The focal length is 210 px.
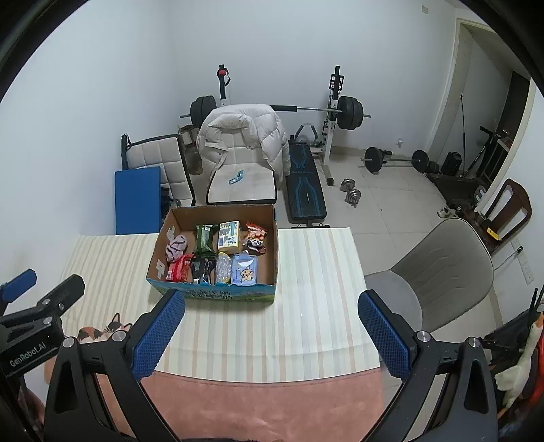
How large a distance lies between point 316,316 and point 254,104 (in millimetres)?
1301

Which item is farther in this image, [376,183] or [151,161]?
[376,183]

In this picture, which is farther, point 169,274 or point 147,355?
point 169,274

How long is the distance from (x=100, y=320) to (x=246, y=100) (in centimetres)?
209.4

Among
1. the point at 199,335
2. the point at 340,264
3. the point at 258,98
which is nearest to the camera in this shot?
the point at 199,335

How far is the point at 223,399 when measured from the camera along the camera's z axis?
15.15 inches

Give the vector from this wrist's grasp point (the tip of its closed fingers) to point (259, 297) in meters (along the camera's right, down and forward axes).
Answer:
(-0.027, 0.135, 0.394)

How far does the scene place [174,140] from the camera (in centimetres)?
100.0

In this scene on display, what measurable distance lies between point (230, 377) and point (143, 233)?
0.92 meters

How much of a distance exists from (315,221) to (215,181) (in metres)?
0.83

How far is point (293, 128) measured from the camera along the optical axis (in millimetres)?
2013

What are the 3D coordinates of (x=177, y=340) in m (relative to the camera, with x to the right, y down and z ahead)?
(-0.250, 0.300, 0.476)

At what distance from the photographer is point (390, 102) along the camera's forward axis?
67.85 inches

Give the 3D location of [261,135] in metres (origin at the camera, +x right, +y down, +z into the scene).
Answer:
(-0.056, -0.627, 1.277)

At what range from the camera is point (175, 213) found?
2.078ft

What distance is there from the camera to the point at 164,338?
83mm

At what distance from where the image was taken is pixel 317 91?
172.1 centimetres

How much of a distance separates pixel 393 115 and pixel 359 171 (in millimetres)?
851

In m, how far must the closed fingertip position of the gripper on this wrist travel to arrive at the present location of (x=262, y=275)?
0.47

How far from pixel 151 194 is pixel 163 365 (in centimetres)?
91.1

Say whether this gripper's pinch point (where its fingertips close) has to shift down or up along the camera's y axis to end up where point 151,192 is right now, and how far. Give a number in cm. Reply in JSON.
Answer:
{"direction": "up", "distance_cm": 25.3}

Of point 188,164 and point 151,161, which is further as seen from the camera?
point 188,164

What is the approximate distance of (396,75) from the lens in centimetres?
145.3

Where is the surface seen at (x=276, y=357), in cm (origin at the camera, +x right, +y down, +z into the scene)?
(1.6, 31.9, 45.9)

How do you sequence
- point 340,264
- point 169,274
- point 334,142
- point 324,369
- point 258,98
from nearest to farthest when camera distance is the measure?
point 324,369
point 169,274
point 340,264
point 258,98
point 334,142

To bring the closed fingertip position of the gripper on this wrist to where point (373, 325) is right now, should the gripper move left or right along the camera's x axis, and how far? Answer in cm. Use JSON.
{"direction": "right", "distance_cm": 5.1}

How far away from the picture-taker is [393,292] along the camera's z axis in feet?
2.75
